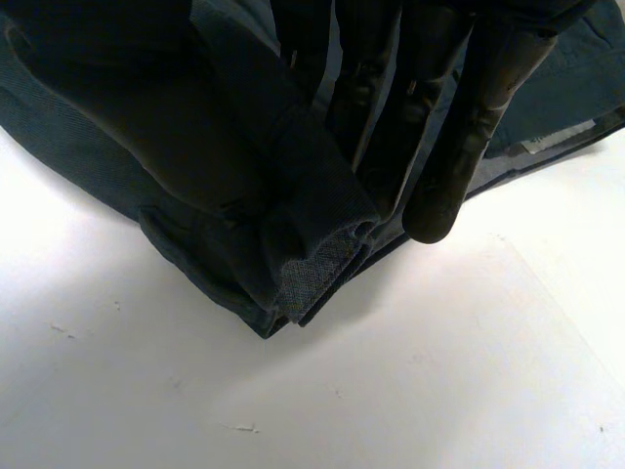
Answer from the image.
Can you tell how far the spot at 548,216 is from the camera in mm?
235 mm.

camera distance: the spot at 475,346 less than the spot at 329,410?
No.

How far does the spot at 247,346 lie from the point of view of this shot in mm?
133 mm.

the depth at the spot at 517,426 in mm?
156 mm.

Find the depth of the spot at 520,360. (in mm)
173 mm.

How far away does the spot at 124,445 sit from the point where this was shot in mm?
111 mm.

